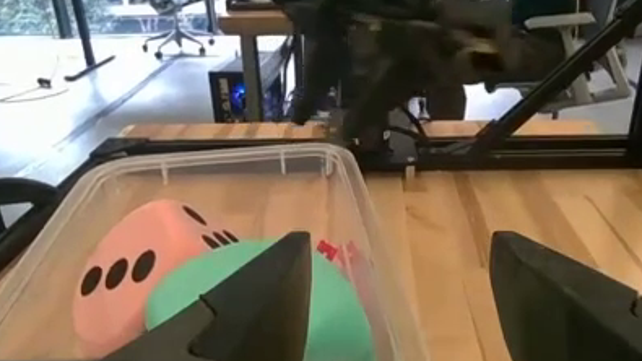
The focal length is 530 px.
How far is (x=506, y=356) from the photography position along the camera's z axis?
0.395 m

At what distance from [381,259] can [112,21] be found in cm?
512.0

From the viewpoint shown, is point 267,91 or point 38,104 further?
point 38,104

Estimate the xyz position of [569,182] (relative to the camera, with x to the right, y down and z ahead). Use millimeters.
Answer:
(313, 3, 641)

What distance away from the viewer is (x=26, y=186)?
0.615 meters

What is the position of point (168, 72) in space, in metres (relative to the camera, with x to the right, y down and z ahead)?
(-1.253, -0.896, 4.414)

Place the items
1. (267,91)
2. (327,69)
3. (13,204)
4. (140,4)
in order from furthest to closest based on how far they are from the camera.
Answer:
(140,4)
(267,91)
(13,204)
(327,69)

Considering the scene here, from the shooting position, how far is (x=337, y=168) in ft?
1.243

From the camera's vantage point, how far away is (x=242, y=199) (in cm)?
64.9

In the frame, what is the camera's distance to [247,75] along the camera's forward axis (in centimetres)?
206.2

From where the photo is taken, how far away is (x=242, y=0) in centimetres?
207.2

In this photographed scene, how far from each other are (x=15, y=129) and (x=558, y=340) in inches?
152.01

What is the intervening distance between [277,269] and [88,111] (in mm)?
3906

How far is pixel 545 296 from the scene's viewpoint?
0.080 meters

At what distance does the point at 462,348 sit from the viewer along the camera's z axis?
40.7 cm

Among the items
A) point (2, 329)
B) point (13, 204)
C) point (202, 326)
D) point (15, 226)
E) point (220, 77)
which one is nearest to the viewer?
point (202, 326)

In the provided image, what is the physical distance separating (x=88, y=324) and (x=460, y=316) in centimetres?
29.0

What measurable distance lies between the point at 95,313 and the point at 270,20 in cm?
177.2

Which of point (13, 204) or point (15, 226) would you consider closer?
point (15, 226)

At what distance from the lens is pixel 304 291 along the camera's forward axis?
0.320 ft

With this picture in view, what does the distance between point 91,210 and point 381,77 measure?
20.6cm

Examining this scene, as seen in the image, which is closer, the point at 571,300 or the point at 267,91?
the point at 571,300

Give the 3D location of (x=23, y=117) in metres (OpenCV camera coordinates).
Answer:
(-1.950, -0.416, 3.578)
